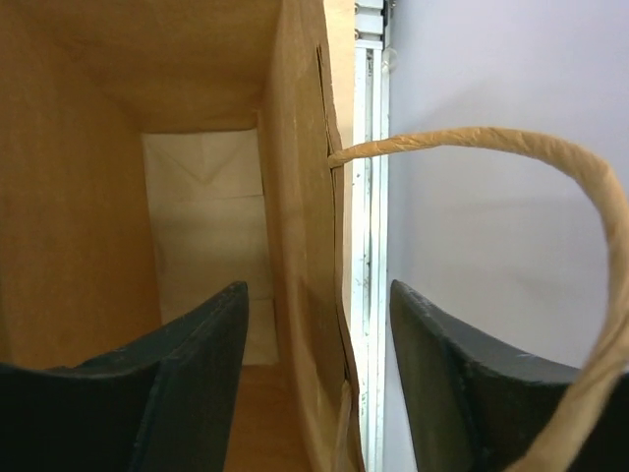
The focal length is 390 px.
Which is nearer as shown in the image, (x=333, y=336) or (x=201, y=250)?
(x=333, y=336)

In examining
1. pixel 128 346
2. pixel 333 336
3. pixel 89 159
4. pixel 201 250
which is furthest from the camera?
pixel 201 250

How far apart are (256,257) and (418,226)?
0.175 metres

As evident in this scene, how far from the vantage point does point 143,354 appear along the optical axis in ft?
0.253

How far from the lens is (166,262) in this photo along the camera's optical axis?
15.83 inches

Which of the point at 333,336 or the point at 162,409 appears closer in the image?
the point at 162,409

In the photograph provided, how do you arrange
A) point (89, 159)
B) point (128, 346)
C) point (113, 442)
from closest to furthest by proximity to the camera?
point (113, 442), point (128, 346), point (89, 159)

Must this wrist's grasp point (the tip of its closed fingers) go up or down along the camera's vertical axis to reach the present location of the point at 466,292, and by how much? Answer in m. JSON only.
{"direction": "down", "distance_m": 0.024}

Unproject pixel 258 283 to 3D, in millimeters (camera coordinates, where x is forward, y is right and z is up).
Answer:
(420, -69, -45)

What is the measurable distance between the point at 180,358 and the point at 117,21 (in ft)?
0.624

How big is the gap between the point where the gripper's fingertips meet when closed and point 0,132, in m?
0.139

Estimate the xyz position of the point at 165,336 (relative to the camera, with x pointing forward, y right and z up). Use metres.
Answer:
(0.089, -0.036, -0.022)

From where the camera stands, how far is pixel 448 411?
78 mm

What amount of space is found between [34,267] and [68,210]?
48 millimetres

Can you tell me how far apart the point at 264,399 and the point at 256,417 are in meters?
0.034

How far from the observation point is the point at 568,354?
21.7 cm

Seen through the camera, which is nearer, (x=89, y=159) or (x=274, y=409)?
(x=89, y=159)

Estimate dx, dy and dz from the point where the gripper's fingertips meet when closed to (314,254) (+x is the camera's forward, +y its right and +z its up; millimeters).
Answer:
(2, -2, 13)

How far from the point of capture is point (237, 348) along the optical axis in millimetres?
123

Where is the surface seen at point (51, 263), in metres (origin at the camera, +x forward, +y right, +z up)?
(0.183, -0.130, -0.010)

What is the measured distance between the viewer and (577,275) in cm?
21.2

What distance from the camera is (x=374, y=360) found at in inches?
18.85

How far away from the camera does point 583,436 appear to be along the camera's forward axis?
0.044m

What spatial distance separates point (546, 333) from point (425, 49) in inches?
11.83

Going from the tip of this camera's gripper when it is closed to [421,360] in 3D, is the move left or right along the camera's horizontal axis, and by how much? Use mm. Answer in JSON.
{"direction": "right", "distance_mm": 27}

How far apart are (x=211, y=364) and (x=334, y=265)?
2.02 inches

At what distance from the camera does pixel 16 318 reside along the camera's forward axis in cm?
15.1
